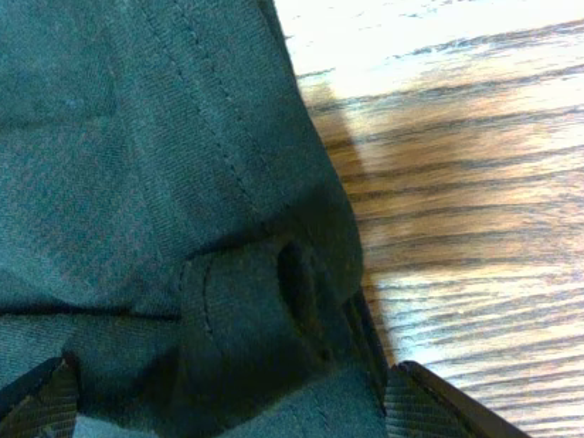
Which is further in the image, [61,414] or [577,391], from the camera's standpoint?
[577,391]

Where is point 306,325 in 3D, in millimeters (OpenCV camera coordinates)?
(3, 24, 106)

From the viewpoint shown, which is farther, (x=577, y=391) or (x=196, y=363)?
(x=577, y=391)

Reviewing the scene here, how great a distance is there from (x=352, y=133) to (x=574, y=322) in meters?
0.07

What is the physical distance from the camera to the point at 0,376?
0.12 metres

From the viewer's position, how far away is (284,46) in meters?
0.11

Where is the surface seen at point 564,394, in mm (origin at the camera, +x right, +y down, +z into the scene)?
(70, 45, 129)

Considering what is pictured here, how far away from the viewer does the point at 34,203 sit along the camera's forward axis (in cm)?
11.3

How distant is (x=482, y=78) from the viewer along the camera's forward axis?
0.11 metres

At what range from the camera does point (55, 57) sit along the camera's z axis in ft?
0.36

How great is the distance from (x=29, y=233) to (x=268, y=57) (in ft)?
0.25

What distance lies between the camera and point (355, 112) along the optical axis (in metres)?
0.12

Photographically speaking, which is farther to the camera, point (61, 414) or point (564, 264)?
point (564, 264)

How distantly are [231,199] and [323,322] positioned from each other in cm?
3.7

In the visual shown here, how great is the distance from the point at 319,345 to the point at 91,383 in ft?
0.19

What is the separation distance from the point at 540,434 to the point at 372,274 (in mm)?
63

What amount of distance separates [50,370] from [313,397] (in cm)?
6.5

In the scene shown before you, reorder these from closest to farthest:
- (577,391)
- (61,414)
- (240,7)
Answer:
(61,414) < (240,7) < (577,391)

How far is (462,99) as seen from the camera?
11.2 centimetres

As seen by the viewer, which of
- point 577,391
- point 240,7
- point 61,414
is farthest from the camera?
point 577,391

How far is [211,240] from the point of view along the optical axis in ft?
0.37

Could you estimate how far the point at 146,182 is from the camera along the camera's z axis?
0.11 metres

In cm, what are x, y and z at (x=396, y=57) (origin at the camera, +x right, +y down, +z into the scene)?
(2.4, -3.8, 11.1)
